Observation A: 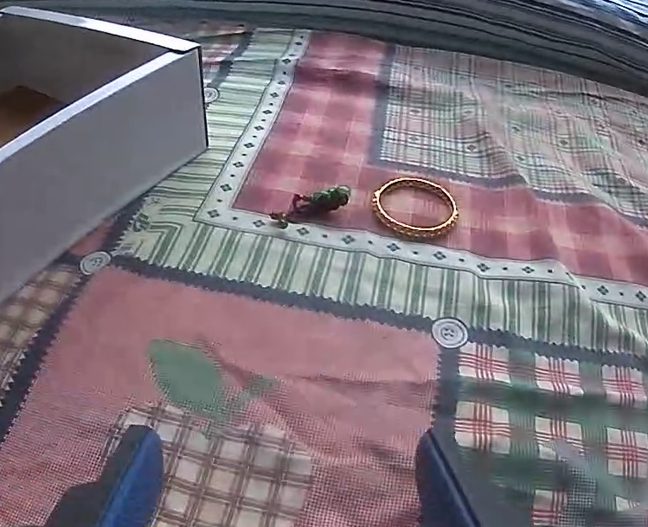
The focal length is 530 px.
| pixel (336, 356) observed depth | 30.7 cm |
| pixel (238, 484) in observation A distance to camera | 24.9 cm |
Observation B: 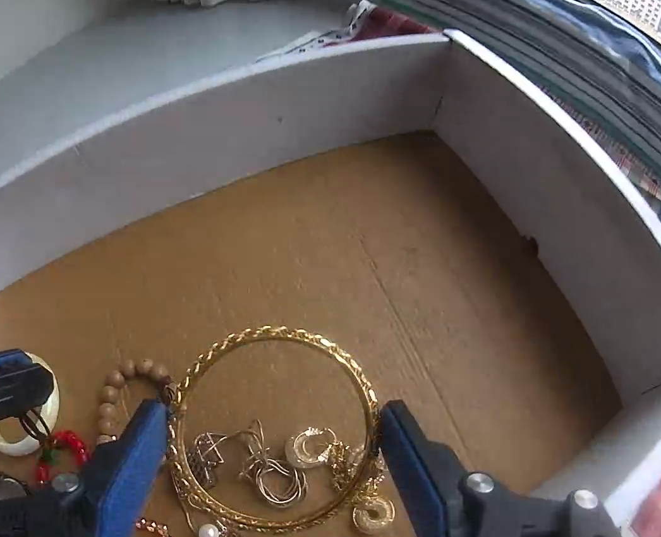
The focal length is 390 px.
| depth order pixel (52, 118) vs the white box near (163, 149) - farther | pixel (52, 118) |
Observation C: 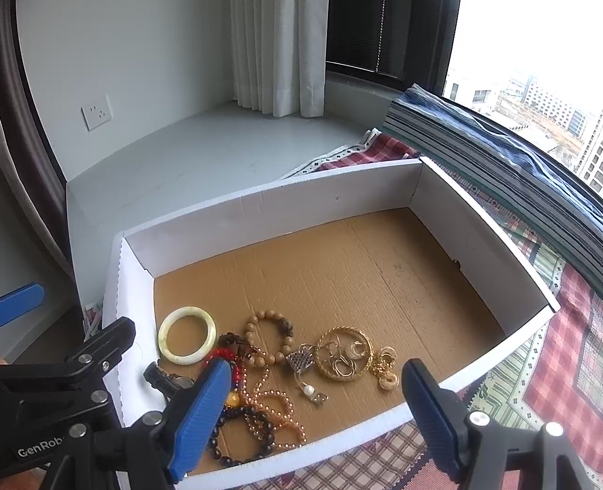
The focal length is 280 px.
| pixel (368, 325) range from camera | 32.7 cm |
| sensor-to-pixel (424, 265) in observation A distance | 36.3 cm |
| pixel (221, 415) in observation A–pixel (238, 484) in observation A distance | 4.1 cm |
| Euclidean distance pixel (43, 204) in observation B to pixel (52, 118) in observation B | 29.4 cm |
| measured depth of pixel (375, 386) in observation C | 27.4 cm |
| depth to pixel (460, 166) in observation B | 31.4 cm |
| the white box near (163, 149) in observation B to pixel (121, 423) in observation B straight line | 18.3 cm |
